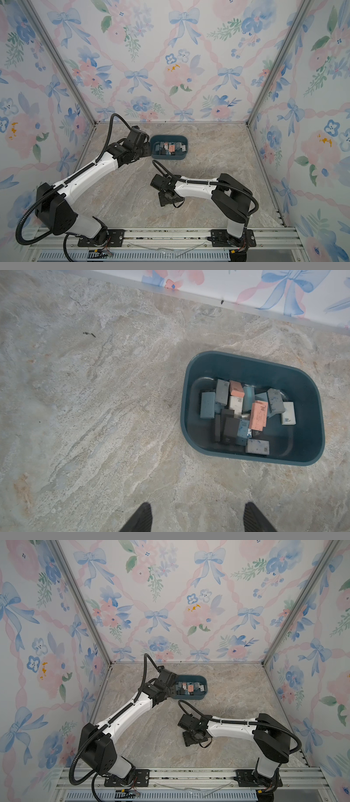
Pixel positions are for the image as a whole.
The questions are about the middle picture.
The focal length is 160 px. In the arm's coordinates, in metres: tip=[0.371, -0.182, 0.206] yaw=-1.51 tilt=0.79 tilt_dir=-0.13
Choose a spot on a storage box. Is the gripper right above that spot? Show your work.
Storage box: pixel (304, 389)
Going straight down, the gripper lands at: (178, 483)
Offset right in the image ≈ 0.232 m
Offset up in the image ≈ 0.158 m
Image right, in the arm's axes = (cos(yaw), sin(yaw)) = (cos(-1.51), sin(-1.51)) = (0.061, -0.998)
Image up, in the arm's axes = (-sin(yaw), cos(yaw)) = (0.998, 0.061)
Move = offset right · image right + offset up · image up = 0.232 · (0.061, -0.998) + 0.158 · (0.998, 0.061) = (0.172, -0.222) m
New position = tip + move = (0.371, -0.182) + (0.172, -0.222) = (0.543, -0.404) m
Distance to move = √(0.172² + (-0.222)²) = 0.281 m
Lined up (within 0.02 m)? 0.281 ≥ 0.02, so no
